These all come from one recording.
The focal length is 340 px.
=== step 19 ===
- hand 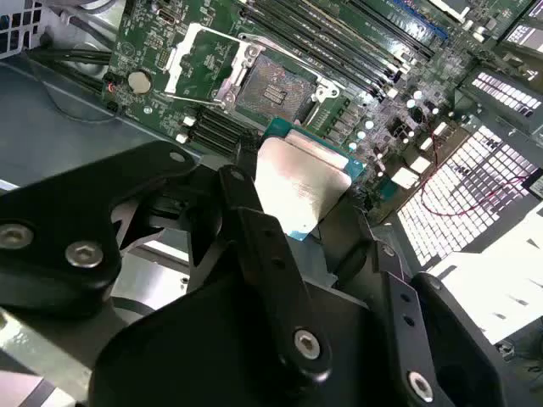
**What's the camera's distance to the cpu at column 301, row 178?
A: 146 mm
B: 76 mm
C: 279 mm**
A

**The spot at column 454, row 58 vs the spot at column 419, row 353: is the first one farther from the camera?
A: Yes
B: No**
A

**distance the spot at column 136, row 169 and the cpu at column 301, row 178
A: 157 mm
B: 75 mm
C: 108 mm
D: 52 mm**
B

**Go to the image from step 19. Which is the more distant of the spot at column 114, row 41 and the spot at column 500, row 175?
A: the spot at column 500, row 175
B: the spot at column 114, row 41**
B

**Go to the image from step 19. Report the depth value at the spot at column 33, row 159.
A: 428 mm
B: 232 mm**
B

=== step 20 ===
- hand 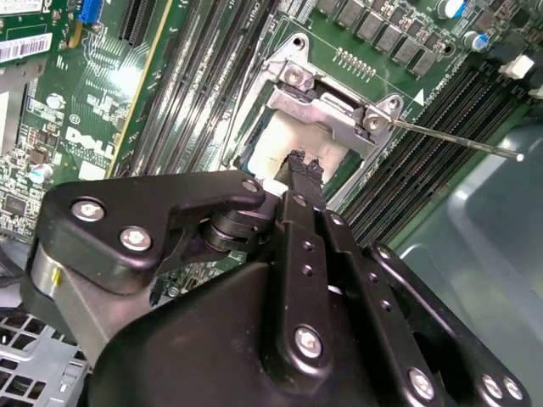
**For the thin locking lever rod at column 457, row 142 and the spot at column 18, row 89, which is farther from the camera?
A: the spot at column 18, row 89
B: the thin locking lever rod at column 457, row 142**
A

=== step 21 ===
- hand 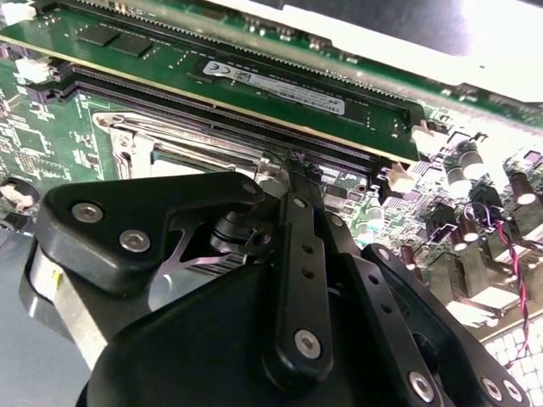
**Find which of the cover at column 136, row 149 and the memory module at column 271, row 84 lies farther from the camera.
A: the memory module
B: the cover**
B

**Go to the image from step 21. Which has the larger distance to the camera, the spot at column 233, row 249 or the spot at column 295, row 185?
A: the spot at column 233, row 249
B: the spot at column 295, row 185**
B

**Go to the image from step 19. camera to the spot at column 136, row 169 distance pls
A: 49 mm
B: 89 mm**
B

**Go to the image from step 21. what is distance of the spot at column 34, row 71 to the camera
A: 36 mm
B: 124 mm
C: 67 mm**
B

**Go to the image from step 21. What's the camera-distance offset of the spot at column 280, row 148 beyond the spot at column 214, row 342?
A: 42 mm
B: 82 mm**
B

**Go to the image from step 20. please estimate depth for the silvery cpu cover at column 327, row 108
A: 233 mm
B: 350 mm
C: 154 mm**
C

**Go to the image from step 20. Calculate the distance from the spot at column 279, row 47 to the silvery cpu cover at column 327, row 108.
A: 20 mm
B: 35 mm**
B

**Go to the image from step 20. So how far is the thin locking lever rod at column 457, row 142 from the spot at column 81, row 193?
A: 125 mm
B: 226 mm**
A

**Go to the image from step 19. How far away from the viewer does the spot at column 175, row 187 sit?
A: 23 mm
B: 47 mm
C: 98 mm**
C

